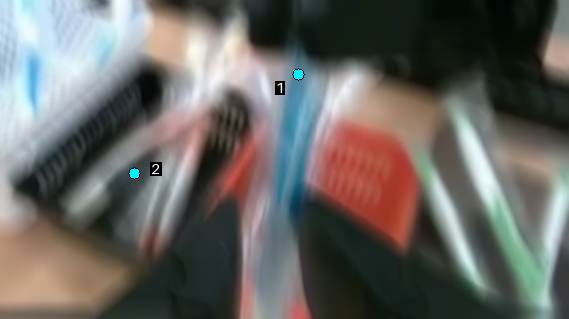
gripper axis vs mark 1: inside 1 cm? nope
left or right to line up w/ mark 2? left
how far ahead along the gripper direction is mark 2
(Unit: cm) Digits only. 20.9
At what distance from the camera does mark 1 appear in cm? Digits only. 10.3
